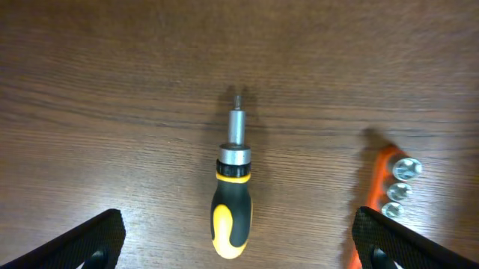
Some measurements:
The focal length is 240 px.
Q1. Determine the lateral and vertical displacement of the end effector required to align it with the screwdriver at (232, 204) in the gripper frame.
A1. left: 0.005 metres, then down: 0.042 metres

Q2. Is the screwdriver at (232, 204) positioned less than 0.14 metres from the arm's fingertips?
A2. yes

